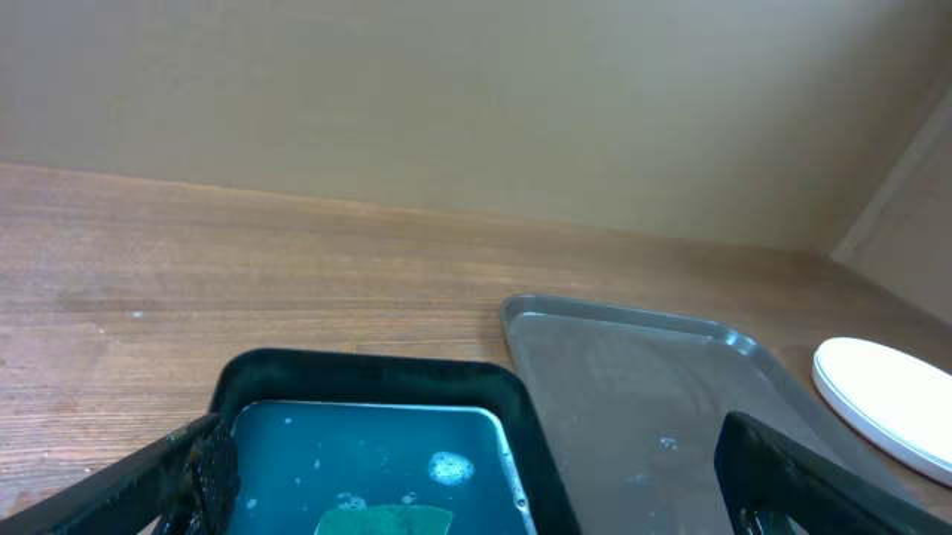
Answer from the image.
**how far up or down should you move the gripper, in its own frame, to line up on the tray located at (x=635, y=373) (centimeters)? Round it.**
Down: 20 cm.

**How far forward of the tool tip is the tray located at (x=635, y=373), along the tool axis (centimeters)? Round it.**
28 cm.

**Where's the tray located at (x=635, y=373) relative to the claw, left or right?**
Right.

